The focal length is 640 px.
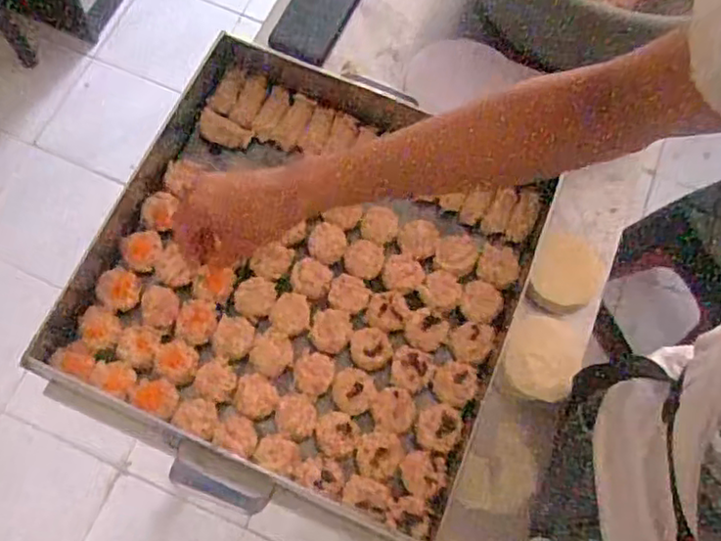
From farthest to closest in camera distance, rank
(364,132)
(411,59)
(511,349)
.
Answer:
(411,59), (364,132), (511,349)

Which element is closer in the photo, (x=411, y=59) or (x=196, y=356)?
(x=196, y=356)

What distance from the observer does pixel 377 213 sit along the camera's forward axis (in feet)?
2.307

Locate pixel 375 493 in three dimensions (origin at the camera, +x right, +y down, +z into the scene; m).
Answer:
(0.013, 0.207, 0.596)

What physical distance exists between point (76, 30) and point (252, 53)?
1.240 m

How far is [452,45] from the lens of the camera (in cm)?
80.3

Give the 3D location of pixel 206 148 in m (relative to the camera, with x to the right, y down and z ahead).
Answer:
(-0.172, -0.137, 0.708)

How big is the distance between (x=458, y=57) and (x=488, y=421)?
1.479 feet

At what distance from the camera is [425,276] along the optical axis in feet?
2.241

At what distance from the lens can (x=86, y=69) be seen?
1741mm

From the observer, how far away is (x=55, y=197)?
1.632 metres

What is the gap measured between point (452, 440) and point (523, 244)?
0.225 meters

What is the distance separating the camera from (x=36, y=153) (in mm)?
1574

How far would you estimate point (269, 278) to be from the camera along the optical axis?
66.9 centimetres

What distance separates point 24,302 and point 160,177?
1202 mm

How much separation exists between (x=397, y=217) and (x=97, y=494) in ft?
3.842

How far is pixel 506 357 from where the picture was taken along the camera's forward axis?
65.5cm

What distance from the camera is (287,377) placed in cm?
63.9

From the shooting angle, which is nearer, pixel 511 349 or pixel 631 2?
pixel 511 349

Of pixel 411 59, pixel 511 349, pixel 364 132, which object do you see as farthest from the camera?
pixel 411 59

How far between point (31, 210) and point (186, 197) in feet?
3.692

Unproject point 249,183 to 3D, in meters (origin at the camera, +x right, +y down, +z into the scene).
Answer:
(-0.124, -0.098, 0.711)

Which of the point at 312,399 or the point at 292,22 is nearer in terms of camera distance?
the point at 312,399
